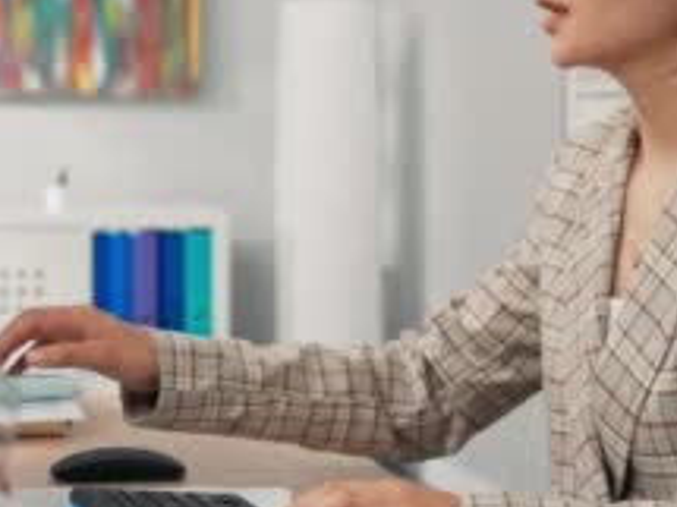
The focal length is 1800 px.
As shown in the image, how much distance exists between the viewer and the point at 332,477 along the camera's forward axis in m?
1.47

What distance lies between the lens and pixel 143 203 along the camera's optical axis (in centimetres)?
482

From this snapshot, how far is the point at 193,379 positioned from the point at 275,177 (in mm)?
3428

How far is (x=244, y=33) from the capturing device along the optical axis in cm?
487

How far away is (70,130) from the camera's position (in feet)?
15.6

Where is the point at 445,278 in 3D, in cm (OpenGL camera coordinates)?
(27, -6, -454)

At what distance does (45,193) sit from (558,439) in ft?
11.3

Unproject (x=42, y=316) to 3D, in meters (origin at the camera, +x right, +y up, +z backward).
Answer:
(-0.25, -0.05, -1.49)

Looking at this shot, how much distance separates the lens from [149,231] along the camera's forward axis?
4.39m

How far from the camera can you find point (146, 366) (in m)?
1.49

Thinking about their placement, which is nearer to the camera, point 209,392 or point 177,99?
point 209,392

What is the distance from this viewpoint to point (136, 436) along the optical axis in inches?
64.0

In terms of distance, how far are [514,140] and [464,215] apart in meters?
0.42

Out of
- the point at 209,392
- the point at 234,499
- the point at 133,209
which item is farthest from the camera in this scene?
the point at 133,209

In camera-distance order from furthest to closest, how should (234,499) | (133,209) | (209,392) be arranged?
(133,209) → (209,392) → (234,499)

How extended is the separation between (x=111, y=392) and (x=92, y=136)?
2947mm

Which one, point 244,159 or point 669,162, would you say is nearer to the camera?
point 669,162

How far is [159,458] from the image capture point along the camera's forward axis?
142 centimetres

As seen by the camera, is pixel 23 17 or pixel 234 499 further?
pixel 23 17

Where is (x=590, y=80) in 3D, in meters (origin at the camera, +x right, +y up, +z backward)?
(0.47, 0.32, -3.36)

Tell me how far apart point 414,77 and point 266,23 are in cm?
44

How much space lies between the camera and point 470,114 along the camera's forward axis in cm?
429

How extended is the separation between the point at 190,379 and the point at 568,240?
0.33 meters
